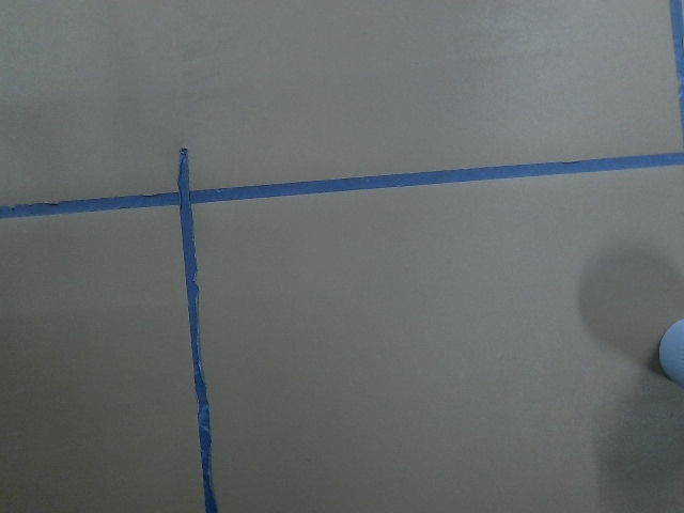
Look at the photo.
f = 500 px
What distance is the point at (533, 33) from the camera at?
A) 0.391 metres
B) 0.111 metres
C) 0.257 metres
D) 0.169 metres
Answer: A) 0.391 metres
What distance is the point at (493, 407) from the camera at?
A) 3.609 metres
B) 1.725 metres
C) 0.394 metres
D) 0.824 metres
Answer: C) 0.394 metres
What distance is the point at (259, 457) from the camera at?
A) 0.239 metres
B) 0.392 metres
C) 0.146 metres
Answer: B) 0.392 metres
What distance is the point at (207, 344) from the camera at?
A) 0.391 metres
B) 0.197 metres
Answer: A) 0.391 metres
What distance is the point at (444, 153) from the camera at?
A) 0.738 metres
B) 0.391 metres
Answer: B) 0.391 metres
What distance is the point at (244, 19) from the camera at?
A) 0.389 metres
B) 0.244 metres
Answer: A) 0.389 metres
